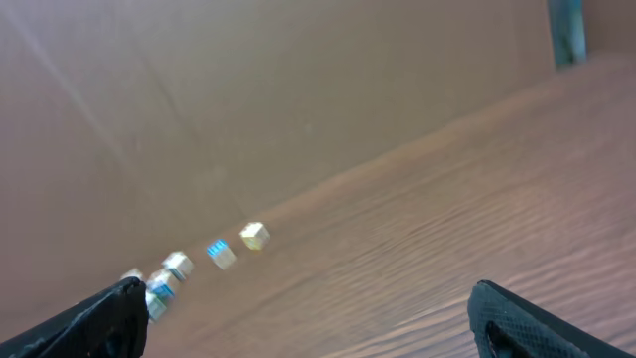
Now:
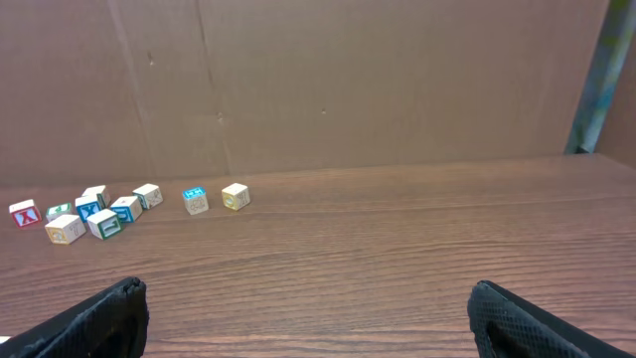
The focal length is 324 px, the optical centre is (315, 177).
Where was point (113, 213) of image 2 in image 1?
[154, 295]
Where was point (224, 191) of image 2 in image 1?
[243, 235]
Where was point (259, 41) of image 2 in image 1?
[223, 88]
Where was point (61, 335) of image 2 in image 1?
on the gripper
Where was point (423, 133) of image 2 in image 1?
[409, 107]
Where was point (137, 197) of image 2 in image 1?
[171, 272]
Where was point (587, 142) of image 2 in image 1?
[576, 46]
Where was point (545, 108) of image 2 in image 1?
[516, 34]
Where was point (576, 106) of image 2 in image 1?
[548, 19]
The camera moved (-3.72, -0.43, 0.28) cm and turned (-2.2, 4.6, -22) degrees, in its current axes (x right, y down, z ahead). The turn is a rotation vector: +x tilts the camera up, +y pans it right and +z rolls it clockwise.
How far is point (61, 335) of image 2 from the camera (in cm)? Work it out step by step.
Same point in image 1: it moves with the camera, so can't triangulate
Estimated depth ≈ 6.2 cm
